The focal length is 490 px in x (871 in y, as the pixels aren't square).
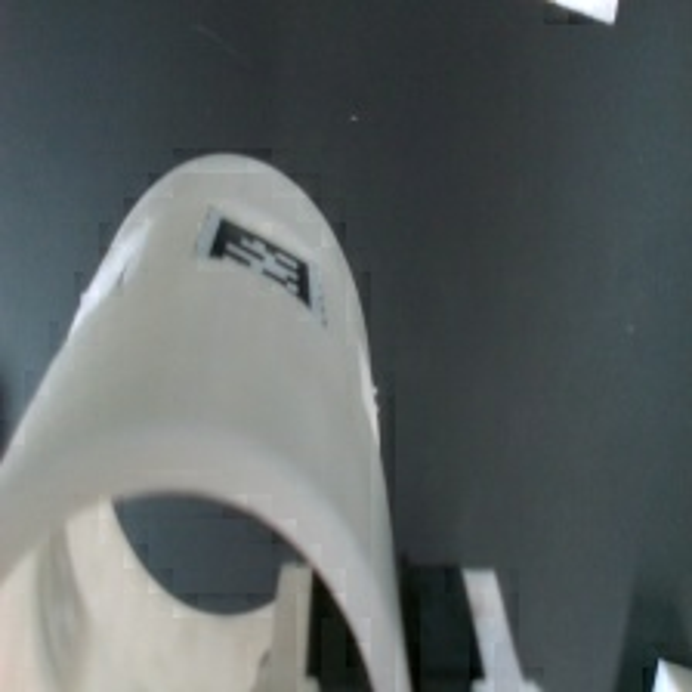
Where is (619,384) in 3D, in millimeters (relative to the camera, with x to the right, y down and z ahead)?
(125, 12, 229)

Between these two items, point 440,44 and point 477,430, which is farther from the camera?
point 477,430

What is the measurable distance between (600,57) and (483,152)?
5.4 centimetres

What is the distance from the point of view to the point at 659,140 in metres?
0.216

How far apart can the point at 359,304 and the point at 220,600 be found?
0.108m

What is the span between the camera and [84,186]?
0.218 meters

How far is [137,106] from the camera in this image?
214mm

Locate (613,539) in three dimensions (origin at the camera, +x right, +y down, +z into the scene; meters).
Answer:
(0.127, 0.054, 0.238)

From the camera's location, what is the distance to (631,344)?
22.7cm

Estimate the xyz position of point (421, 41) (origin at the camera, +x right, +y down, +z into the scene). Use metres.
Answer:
(0.030, -0.073, 0.211)

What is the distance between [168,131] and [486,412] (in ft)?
0.531

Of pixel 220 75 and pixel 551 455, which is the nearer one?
pixel 220 75

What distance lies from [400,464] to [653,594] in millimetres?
131

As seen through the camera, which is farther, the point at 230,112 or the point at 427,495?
the point at 427,495

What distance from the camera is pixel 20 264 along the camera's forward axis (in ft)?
0.729

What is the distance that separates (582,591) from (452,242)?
0.118m

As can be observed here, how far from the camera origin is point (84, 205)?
0.719 ft

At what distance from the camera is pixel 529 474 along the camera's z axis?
234mm

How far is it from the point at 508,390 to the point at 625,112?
0.085 meters

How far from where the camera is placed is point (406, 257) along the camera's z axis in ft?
0.730

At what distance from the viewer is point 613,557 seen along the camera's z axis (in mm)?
239
